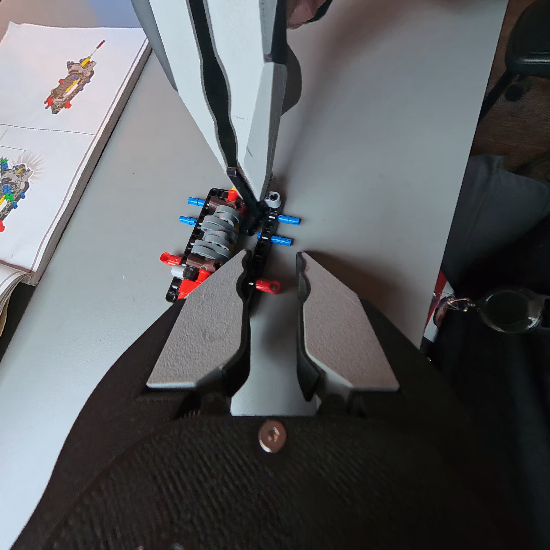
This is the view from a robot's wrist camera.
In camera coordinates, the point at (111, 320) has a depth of 166mm.
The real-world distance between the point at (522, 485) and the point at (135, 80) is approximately 421mm.
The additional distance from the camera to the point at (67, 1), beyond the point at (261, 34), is 191mm.
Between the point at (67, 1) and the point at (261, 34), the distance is 392mm.
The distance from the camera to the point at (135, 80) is 224mm.
